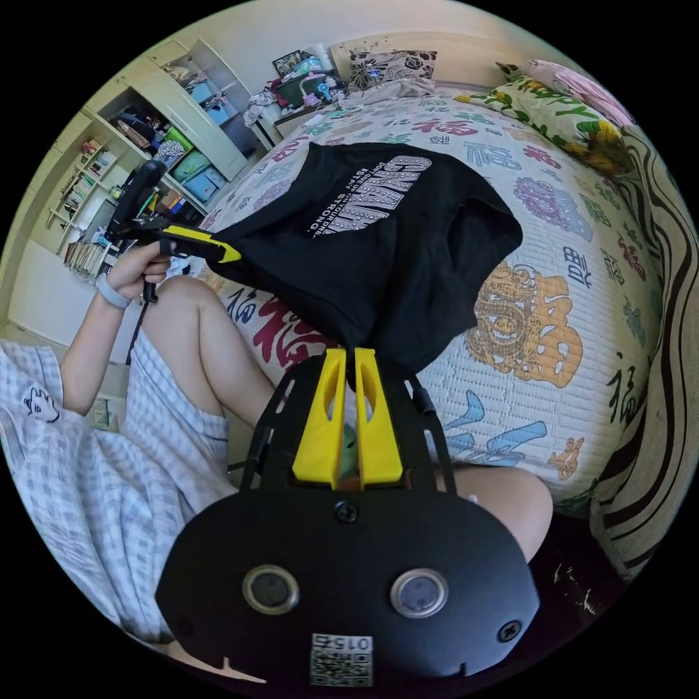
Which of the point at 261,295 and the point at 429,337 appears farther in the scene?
the point at 261,295

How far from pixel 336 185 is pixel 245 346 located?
44.2cm

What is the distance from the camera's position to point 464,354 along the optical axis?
0.826 feet

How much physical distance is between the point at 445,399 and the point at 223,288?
1.855 feet

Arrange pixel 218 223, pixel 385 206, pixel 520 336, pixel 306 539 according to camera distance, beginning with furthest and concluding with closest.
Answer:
pixel 218 223 > pixel 385 206 > pixel 520 336 > pixel 306 539

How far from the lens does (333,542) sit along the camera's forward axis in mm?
39

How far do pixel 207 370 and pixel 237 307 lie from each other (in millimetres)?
167

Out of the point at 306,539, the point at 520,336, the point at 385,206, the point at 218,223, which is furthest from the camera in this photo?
the point at 218,223

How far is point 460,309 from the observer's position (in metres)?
0.249

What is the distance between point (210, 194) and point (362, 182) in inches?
115.55

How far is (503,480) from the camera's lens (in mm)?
190

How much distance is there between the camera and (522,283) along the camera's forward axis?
24.2 centimetres

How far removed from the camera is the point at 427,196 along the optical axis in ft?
0.934

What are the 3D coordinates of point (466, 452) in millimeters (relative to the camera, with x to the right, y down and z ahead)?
(150, 123, 229)

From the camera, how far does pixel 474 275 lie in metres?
0.261

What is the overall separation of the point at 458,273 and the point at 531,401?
20.2cm

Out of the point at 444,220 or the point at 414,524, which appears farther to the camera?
the point at 444,220

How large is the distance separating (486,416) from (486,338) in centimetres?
10.5

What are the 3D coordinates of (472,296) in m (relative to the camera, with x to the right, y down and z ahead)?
(0.174, -0.088, 0.259)

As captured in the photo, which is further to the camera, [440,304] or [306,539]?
[440,304]

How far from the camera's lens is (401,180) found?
0.353 meters

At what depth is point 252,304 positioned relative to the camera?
1.375 ft

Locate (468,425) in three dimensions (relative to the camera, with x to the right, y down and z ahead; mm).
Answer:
(148, 86, 229)
